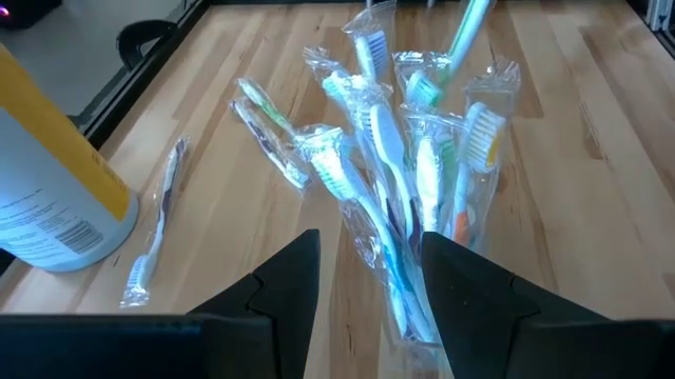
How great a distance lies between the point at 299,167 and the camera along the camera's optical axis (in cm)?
38.8

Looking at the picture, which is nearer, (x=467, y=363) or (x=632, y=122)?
(x=467, y=363)

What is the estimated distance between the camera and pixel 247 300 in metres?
0.063

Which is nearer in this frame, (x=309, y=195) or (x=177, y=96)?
(x=309, y=195)

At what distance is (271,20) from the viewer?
0.617m

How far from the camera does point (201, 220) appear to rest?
0.356 metres

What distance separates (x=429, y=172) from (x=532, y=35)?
1.627 feet

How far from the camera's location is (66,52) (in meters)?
2.215

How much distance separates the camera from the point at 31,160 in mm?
246

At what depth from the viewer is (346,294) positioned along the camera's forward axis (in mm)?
295

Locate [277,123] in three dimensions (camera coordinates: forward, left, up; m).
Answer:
(0.439, 0.080, 0.089)

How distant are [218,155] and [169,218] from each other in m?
0.096

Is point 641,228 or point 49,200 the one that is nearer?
point 49,200

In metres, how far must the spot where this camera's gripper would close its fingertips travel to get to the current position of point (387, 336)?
0.189

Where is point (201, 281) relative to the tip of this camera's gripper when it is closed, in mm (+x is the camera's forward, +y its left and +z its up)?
(204, 137, -63)

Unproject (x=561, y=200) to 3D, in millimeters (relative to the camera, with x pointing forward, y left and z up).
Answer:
(333, -218, -8)

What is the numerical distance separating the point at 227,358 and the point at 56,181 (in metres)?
0.308

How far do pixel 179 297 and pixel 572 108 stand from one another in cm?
48.0

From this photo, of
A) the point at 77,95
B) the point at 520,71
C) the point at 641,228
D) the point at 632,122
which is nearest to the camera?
the point at 641,228

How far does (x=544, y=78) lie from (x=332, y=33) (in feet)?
1.077

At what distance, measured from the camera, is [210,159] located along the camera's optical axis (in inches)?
16.16

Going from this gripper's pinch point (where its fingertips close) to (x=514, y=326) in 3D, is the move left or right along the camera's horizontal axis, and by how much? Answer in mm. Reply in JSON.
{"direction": "right", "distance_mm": 20}

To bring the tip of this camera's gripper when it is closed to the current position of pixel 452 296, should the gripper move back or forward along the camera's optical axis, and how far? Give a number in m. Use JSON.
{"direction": "back", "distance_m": 0.026}

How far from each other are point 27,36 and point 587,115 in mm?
3315

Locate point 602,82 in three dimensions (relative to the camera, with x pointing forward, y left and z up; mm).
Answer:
(436, -339, 142)

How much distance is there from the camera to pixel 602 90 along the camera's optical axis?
42.6cm

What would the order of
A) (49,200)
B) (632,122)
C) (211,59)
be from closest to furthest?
(49,200) → (632,122) → (211,59)
